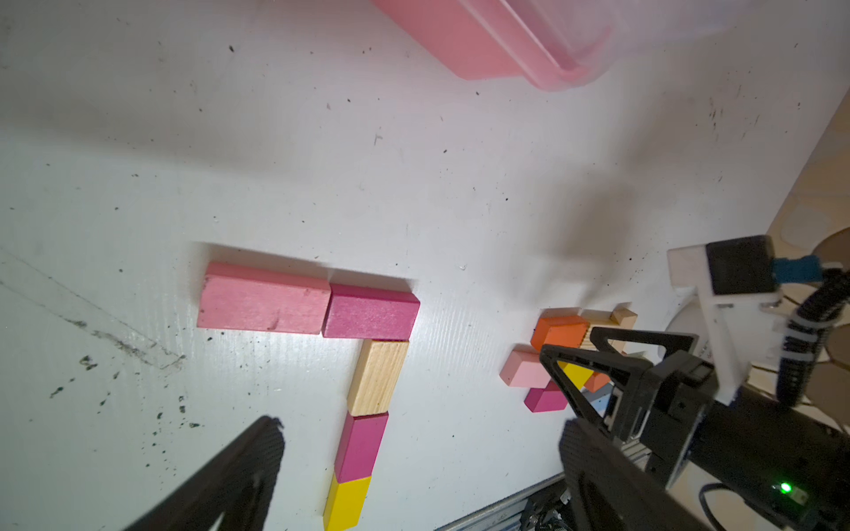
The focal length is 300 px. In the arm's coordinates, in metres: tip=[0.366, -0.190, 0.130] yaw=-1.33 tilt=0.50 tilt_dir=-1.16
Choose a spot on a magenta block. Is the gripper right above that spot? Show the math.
Magenta block: pixel (367, 312)
Spot straight below the gripper: (344, 296)
Gap right in the picture ~ 0.013 m
Gap up in the picture ~ -0.014 m
Picture right, in the arm's axes = (cos(yaw), sin(yaw)) = (cos(-1.33), sin(-1.33)) = (0.238, -0.971)
Picture up, in the arm's axes = (-sin(yaw), cos(yaw)) = (0.971, 0.238)
Move = gap right * picture right + gap up * picture up = 0.013 * (0.238, -0.971) + (-0.014) * (0.971, 0.238) = (-0.011, -0.016) m
Goal = tip + move = (0.366, -0.190) + (-0.011, -0.016) = (0.355, -0.206) m
Length of the move = sqrt((-0.011)**2 + (-0.016)**2) = 0.019 m
Lined up (within 0.02 m)? 0.019 < 0.02, so yes
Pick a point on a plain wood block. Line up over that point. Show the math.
Plain wood block: pixel (382, 355)
Spot straight below the gripper: (344, 296)
Gap right in the picture ~ 0.022 m
Gap up in the picture ~ -0.050 m
Picture right, in the arm's axes = (cos(yaw), sin(yaw)) = (cos(-1.33), sin(-1.33)) = (0.238, -0.971)
Picture up, in the arm's axes = (-sin(yaw), cos(yaw)) = (0.971, 0.238)
Move = gap right * picture right + gap up * picture up = 0.022 * (0.238, -0.971) + (-0.050) * (0.971, 0.238) = (-0.043, -0.033) m
Goal = tip + move = (0.366, -0.190) + (-0.043, -0.033) = (0.323, -0.223) m
Length of the move = sqrt((-0.043)**2 + (-0.033)**2) = 0.054 m
Lined up before moving (within 0.02 m)? 0.054 >= 0.02, so no
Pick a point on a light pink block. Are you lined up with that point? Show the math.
Light pink block: pixel (523, 371)
Spot straight below the gripper: (344, 296)
Gap right in the picture ~ 0.163 m
Gap up in the picture ~ -0.117 m
Picture right, in the arm's axes = (cos(yaw), sin(yaw)) = (cos(-1.33), sin(-1.33)) = (0.238, -0.971)
Picture up, in the arm's axes = (-sin(yaw), cos(yaw)) = (0.971, 0.238)
Move = gap right * picture right + gap up * picture up = 0.163 * (0.238, -0.971) + (-0.117) * (0.971, 0.238) = (-0.075, -0.186) m
Goal = tip + move = (0.366, -0.190) + (-0.075, -0.186) = (0.291, -0.376) m
Length of the move = sqrt((-0.075)**2 + (-0.186)**2) = 0.201 m
Lined up (within 0.02 m)? 0.201 >= 0.02, so no
